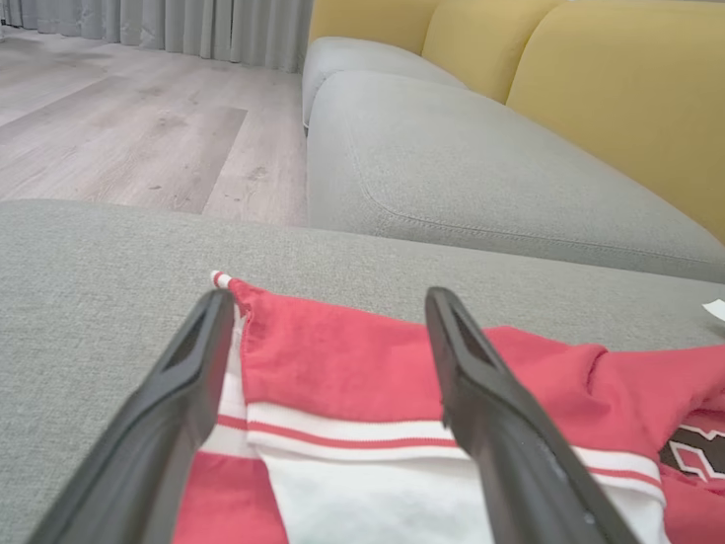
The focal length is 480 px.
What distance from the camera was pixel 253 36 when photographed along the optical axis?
3305 millimetres

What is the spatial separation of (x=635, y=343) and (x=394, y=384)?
195mm

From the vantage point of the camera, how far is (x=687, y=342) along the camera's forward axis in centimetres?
33.1

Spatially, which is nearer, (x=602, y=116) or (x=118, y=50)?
(x=602, y=116)

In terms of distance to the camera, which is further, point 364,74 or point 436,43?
point 436,43

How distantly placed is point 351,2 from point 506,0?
3.569ft

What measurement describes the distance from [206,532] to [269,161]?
1.608m

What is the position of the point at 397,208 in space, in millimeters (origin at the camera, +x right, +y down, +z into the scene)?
(41, -77, 588)

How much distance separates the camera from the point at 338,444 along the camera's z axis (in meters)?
0.175

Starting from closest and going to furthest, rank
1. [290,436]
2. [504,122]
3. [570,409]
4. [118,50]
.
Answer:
[290,436]
[570,409]
[504,122]
[118,50]

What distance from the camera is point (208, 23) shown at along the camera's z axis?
322.2cm

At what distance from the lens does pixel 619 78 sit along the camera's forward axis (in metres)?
1.058

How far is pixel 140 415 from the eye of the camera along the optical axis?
2.78 inches

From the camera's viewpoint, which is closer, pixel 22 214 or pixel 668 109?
pixel 22 214

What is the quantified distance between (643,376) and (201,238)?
0.944 ft

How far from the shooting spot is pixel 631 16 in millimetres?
1081

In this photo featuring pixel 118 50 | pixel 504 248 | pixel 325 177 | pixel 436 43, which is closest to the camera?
pixel 504 248

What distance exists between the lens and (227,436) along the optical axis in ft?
0.555

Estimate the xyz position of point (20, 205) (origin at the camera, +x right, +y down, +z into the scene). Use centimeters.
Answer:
(-27.3, -5.3, 36.1)

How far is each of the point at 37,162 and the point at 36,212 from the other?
116.5 centimetres

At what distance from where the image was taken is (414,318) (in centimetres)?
29.1

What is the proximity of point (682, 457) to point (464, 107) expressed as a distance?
1.015 metres

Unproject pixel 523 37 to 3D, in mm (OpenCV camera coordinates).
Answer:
(509, -748, 1548)
